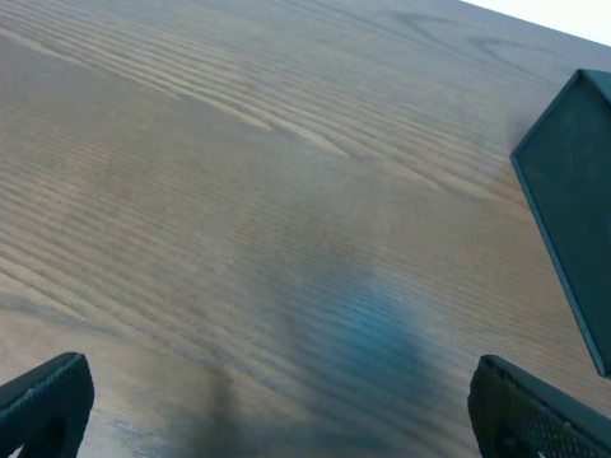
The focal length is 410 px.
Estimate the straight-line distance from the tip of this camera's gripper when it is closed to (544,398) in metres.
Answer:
0.053

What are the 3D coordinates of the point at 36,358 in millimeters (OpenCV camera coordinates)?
(-127, 61, 186)

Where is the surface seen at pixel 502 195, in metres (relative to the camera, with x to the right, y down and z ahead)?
(0.146, -0.025, 0.317)

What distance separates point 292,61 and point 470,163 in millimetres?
177

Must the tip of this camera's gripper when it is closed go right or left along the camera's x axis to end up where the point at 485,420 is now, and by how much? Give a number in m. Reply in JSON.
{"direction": "right", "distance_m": 0.046}

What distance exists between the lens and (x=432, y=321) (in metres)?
0.241

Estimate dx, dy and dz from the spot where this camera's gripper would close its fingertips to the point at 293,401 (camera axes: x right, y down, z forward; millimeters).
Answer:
(1, 49, 104)

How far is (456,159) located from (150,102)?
0.240 metres

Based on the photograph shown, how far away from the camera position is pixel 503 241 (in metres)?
0.289

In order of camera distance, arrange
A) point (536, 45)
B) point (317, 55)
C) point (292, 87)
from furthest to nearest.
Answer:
point (536, 45) > point (317, 55) > point (292, 87)

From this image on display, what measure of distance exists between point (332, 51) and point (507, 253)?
9.55 inches

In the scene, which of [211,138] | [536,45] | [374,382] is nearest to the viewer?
[374,382]

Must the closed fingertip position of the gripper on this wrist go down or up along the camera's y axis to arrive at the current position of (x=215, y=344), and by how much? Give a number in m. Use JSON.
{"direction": "down", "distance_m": 0.025}

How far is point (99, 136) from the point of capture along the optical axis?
275mm

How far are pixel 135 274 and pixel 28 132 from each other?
13.7cm

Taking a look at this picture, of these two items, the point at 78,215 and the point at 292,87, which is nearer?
the point at 78,215

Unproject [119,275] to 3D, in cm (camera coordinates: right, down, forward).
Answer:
(-10.2, 2.5, 21.8)

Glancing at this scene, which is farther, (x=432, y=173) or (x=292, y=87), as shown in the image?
(x=292, y=87)

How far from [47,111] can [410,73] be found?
0.311 m

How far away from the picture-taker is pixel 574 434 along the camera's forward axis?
6.6cm

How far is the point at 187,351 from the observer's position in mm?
203

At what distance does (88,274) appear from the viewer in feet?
0.706

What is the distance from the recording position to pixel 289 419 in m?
0.194

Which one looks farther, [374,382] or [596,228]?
[596,228]

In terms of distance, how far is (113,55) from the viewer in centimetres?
33.1

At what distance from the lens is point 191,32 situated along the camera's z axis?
0.371 metres

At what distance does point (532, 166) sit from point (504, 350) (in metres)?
0.152
